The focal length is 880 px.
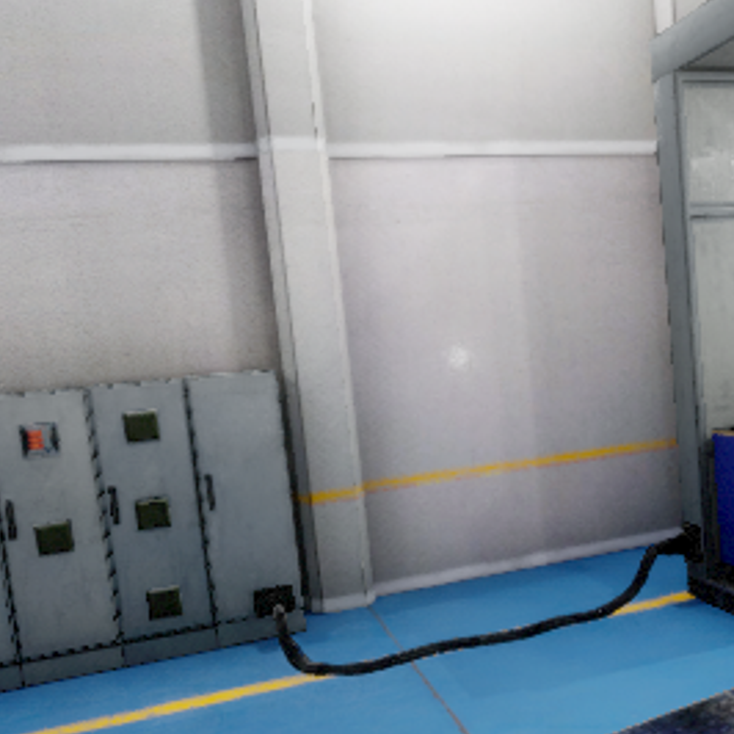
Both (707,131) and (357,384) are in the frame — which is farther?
(357,384)

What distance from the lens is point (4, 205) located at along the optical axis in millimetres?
7654

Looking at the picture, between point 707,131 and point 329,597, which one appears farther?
point 329,597

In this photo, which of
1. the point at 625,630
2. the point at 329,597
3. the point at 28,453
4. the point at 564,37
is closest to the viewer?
the point at 625,630

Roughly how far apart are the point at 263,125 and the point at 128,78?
1108mm

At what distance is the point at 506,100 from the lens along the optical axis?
8.44 meters

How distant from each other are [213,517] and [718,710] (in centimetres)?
419

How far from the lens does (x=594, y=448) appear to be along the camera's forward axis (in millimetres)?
8630

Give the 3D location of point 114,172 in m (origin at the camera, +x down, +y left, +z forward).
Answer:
(-1.55, 1.96, 7.80)

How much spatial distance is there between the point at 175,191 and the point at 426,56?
2566 millimetres

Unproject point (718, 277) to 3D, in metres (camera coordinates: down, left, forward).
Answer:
(-0.71, -2.84, 6.74)

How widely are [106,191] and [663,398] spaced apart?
5.51 metres

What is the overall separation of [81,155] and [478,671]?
5.15 m

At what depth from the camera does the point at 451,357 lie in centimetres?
834

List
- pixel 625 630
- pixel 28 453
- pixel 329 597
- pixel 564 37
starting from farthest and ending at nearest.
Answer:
1. pixel 564 37
2. pixel 329 597
3. pixel 28 453
4. pixel 625 630

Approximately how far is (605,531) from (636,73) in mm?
4623

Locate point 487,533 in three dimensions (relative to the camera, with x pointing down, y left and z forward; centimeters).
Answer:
(165, -121, 842)

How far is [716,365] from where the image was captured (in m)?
6.74

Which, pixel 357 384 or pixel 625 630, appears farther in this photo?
pixel 357 384

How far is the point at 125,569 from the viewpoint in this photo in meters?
7.17

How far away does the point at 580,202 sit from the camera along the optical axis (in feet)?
28.2

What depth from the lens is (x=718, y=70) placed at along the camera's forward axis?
6823 mm

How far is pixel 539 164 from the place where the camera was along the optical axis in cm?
850
